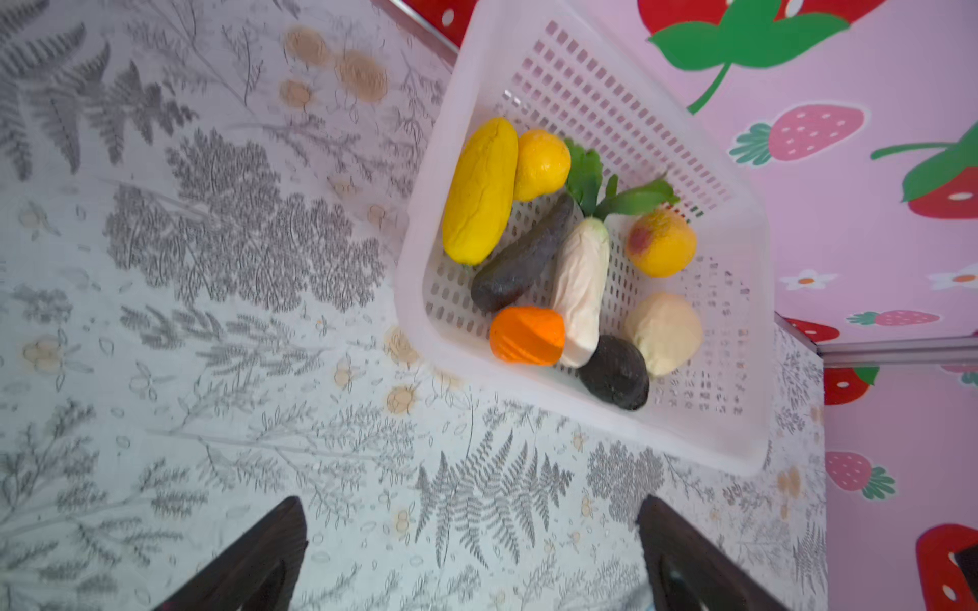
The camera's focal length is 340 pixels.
Prompt: Before approaching the white basket near 582,69, how far must I move horizontally and vertically to be lined up, in inches? Round it. Tell me briefly.
Response: Move 4 in right and 5 in up.

Prompt: The white basket near 582,69: still ahead of the fingertips after they advance 16 in in the direction they face?
Response: no

